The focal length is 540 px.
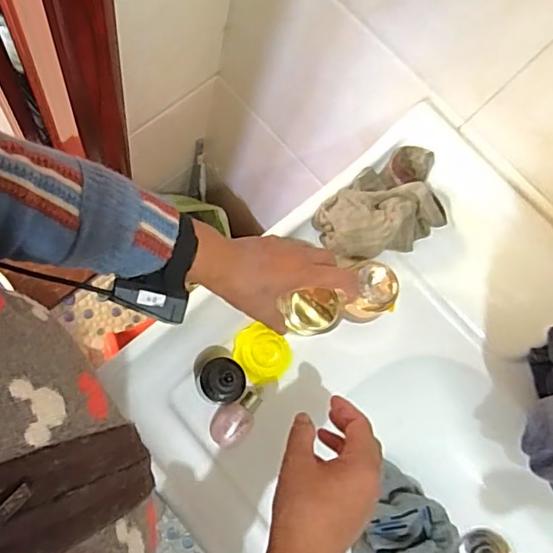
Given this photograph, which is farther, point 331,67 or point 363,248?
point 331,67

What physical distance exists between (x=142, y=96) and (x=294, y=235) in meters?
0.36

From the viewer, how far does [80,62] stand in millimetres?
613

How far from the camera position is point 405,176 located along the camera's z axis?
25.63 inches

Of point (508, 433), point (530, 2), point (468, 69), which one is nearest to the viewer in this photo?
point (530, 2)

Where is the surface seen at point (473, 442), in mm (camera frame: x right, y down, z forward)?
(222, 201, 728)

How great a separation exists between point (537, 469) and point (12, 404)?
1.812 ft

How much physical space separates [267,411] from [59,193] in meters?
0.35

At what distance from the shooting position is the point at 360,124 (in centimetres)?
73.7

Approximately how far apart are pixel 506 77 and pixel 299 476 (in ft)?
1.32

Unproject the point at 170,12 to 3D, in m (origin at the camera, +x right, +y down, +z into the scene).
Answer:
(-0.139, -0.334, 0.676)

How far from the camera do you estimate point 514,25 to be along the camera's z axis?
524mm

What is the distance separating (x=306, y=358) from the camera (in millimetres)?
623

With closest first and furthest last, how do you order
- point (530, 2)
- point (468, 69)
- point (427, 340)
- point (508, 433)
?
point (530, 2)
point (468, 69)
point (427, 340)
point (508, 433)

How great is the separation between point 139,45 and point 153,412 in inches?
18.35

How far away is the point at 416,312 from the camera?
2.162 ft

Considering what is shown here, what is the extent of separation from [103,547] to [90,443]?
0.04 meters

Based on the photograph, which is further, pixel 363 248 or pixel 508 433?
pixel 508 433

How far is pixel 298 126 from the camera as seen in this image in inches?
33.29

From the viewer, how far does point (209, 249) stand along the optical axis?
477 mm

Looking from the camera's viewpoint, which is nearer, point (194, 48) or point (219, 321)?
point (219, 321)

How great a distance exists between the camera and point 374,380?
655mm

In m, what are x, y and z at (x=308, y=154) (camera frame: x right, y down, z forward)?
(0.038, -0.191, 0.889)
